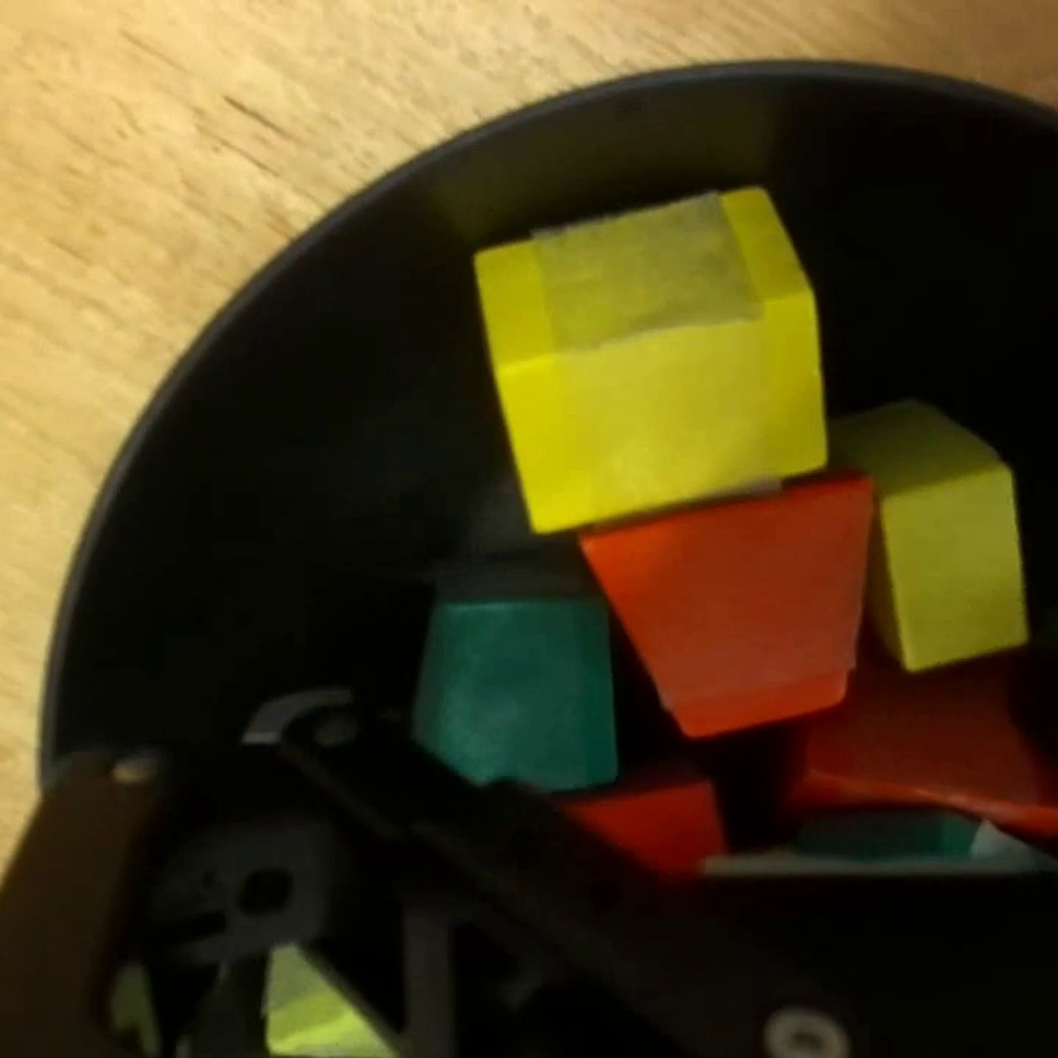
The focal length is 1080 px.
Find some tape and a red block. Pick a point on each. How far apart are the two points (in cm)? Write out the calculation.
Tape: pixel (647, 274), depth ≈ 13.0 cm
Red block: pixel (741, 612), depth ≈ 14.7 cm
Gap across the image ≈ 4.4 cm
Depth gap = 14.7 - 13.0 = 1.7 cm
Straight-line distance = sqrt(gap across the image^2 + depth gap^2) = sqrt(4.4^2 + 1.7^2) = 4.7 cm
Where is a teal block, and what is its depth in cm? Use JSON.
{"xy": [519, 689], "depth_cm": 16.0}
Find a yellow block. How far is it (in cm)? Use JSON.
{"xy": [675, 412], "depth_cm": 13.1}
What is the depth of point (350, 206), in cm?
11.3
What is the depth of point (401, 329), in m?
0.145
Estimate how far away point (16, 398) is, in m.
0.183
